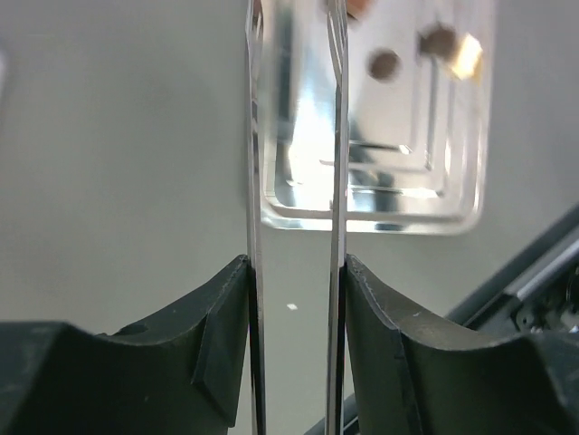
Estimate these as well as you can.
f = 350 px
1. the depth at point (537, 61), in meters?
Roughly 0.414 m from the viewpoint.
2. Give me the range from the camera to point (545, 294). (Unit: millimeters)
That's 425 mm.
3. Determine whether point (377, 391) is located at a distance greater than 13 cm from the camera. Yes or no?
no
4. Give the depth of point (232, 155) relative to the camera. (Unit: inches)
12.9 in.
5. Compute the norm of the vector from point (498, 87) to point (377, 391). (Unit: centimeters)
approx 42.9 cm
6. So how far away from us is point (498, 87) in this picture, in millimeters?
Looks like 402 mm.
